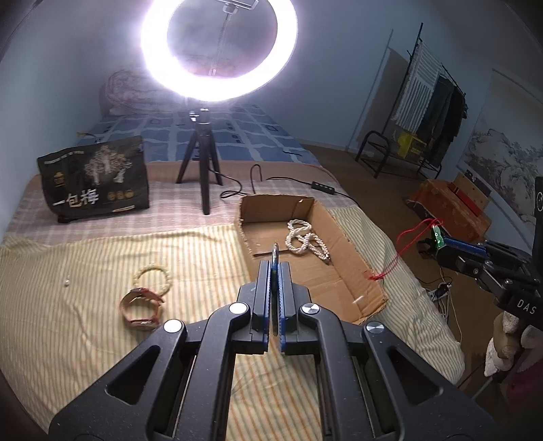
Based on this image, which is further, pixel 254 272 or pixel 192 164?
pixel 192 164

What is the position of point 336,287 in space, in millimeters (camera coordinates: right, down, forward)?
(108, 123, 325)

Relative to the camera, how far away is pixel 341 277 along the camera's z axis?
0.347 meters

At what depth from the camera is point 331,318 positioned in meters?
0.072

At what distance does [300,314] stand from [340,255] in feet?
0.994

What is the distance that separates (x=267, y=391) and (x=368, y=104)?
2.350 meters

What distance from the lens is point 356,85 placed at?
162.7 cm

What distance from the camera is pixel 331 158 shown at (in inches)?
72.50

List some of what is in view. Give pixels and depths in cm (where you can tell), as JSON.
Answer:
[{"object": "tripod", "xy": [204, 163], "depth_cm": 37.6}, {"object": "small bead", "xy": [66, 282]}, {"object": "pale beaded bracelet", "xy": [153, 276]}, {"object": "black bag", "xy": [93, 181], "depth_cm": 27.1}, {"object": "red cord", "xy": [405, 239]}, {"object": "pearl necklace", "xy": [305, 241]}]

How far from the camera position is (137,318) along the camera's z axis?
0.210 m

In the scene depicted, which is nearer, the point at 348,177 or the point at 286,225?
the point at 286,225

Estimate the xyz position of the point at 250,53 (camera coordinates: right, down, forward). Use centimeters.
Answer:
(-3.6, -26.8, 27.3)

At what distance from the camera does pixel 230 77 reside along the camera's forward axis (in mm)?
294

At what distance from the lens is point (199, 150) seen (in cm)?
36.6

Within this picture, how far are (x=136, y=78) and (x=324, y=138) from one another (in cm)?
175.0

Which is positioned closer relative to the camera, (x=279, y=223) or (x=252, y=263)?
(x=252, y=263)

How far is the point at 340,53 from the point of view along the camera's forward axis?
136.7cm

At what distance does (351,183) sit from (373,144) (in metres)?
0.616
